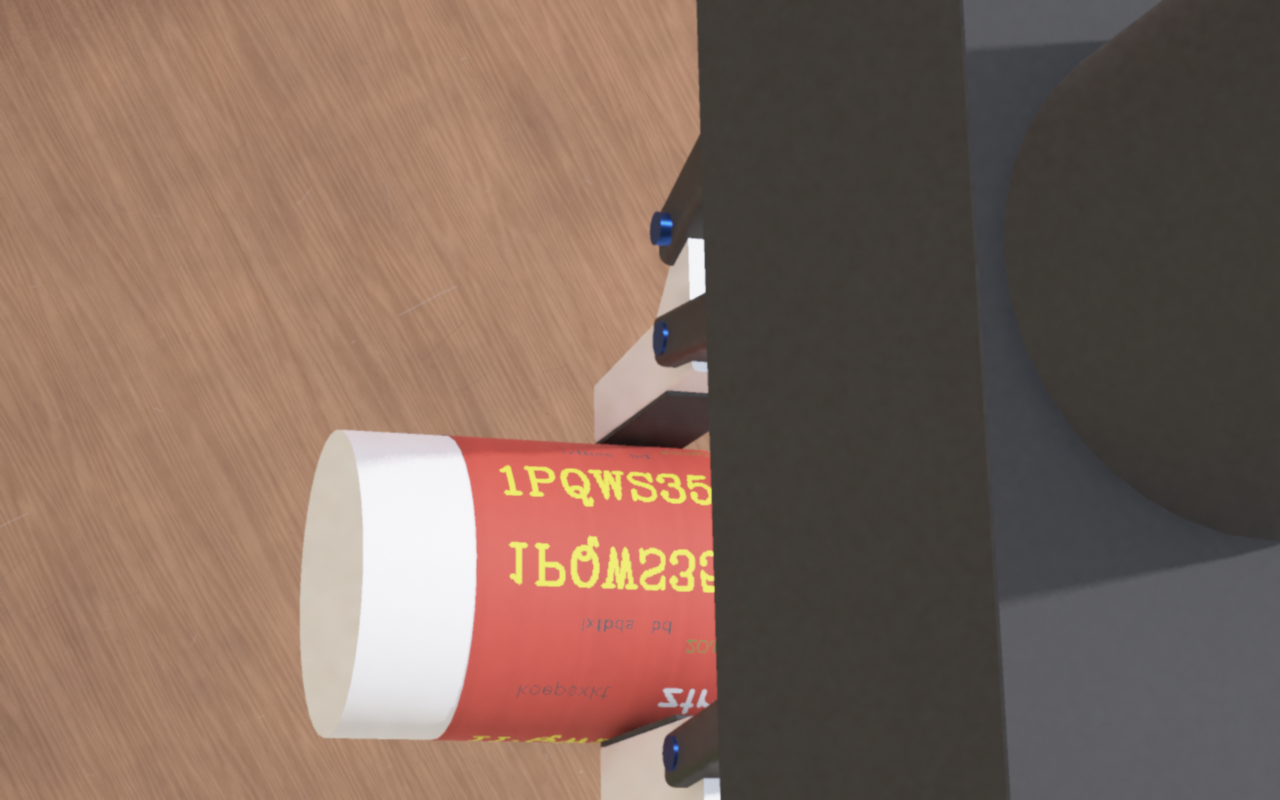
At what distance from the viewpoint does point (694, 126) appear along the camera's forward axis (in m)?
1.32

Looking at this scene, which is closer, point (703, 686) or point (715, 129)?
point (715, 129)

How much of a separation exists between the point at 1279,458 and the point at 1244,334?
13 mm

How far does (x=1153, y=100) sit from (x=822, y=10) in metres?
0.06

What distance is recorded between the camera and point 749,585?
24.1 centimetres

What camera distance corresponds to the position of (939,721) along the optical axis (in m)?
0.20

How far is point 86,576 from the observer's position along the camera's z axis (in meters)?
1.32

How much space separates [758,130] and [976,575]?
68 millimetres

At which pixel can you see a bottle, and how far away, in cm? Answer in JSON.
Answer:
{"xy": [505, 588], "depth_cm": 31.7}

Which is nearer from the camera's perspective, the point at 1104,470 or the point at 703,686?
the point at 1104,470

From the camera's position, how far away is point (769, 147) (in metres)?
0.24

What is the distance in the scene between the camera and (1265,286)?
0.17 metres

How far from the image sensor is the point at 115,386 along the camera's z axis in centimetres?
131.6

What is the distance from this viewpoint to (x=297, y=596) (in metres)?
1.32

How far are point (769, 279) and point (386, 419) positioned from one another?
108.6cm

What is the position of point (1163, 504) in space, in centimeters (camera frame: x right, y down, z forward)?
(4.2, 0.8, 19.3)

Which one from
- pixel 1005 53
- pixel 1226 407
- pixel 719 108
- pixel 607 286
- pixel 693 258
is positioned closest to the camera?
pixel 1226 407

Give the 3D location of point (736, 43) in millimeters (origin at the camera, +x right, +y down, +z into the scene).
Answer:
(10, -37, 254)
